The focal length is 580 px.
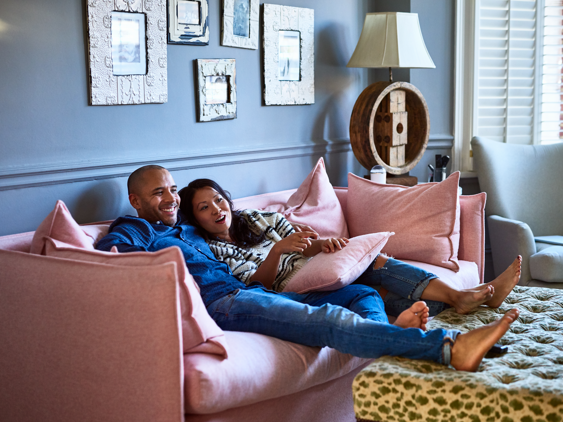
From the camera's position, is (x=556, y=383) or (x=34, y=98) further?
(x=34, y=98)

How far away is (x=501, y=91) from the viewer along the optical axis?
3.82 meters

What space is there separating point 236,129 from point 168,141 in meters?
0.43

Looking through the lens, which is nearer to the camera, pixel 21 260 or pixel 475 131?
pixel 21 260

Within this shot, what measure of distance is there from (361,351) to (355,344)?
1.1 inches

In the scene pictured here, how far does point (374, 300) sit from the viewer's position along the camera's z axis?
6.96 ft

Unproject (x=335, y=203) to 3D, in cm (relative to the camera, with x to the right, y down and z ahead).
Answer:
(27, -3, 288)

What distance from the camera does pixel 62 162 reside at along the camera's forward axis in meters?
2.20

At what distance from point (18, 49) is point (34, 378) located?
45.1 inches

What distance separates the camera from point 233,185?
9.57 feet

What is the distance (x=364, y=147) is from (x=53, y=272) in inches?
82.7

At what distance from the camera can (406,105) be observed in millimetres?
3506

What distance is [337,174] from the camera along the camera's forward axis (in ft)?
11.7

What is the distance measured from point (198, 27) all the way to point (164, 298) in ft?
5.28

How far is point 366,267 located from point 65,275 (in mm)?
1128

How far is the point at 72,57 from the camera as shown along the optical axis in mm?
2197

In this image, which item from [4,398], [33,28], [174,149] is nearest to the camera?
[4,398]

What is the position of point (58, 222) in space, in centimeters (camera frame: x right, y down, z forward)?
(-67, 4, 178)

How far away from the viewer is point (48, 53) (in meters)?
2.13

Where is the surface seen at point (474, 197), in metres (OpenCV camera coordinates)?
(0.91, -0.07, 2.73)

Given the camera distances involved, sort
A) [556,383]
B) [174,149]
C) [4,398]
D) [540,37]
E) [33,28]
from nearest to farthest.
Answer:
1. [556,383]
2. [4,398]
3. [33,28]
4. [174,149]
5. [540,37]

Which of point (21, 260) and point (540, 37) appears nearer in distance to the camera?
point (21, 260)

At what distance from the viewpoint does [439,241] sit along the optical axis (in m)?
2.59
